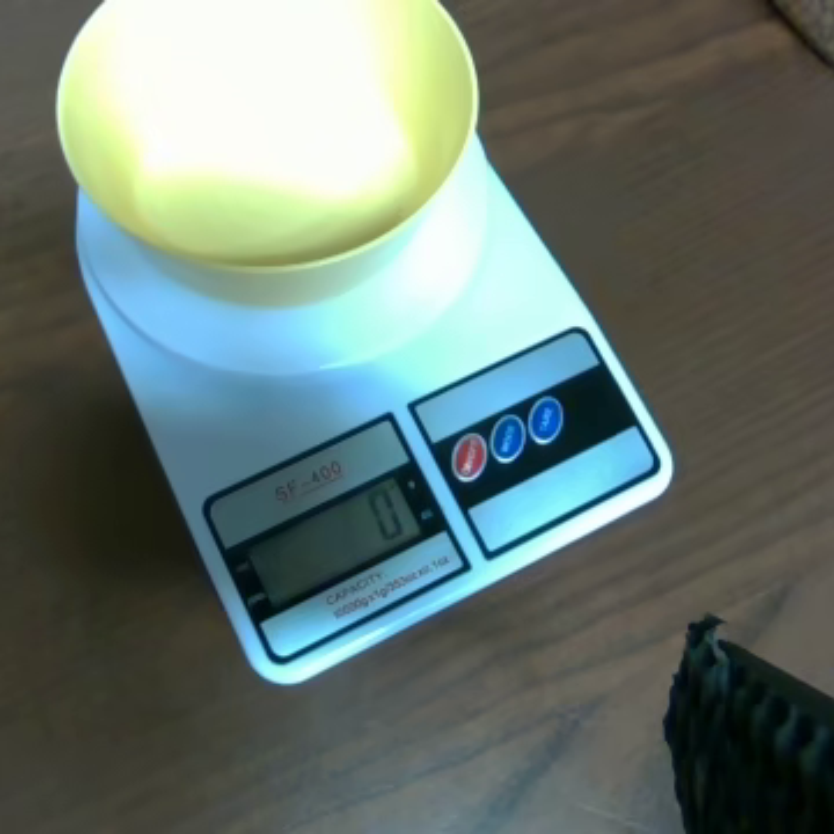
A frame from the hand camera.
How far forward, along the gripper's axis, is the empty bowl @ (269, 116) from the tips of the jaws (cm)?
20.4
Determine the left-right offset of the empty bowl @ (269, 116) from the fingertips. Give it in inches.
0.7 to the left
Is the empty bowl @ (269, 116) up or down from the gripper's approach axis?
up
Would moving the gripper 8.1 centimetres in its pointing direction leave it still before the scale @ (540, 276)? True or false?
True
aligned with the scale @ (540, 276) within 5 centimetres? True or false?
False
